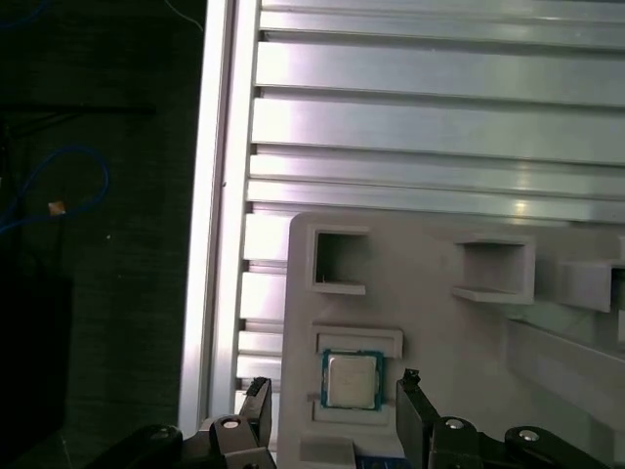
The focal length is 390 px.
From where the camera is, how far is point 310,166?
0.873 feet

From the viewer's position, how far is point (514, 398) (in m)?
0.250

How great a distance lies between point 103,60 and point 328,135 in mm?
1194

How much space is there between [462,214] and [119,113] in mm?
1122

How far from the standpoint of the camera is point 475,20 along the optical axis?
0.264 meters

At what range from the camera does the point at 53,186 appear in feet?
3.756

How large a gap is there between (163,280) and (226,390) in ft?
3.064

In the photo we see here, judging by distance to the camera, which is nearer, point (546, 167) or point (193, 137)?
point (546, 167)

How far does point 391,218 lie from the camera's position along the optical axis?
0.257 m

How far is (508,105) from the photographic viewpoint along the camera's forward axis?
0.862ft

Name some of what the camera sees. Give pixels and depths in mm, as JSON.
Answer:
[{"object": "cpu", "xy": [353, 381], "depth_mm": 239}]

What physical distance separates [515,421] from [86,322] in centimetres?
118.7

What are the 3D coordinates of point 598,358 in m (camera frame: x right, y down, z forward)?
(0.123, 0.051, 0.164)

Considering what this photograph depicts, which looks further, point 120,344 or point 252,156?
point 120,344

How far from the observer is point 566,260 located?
0.817ft

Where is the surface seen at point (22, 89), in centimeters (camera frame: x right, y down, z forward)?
(-87.6, -45.7, 116.2)

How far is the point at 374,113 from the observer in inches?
10.43

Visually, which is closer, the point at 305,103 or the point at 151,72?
the point at 305,103
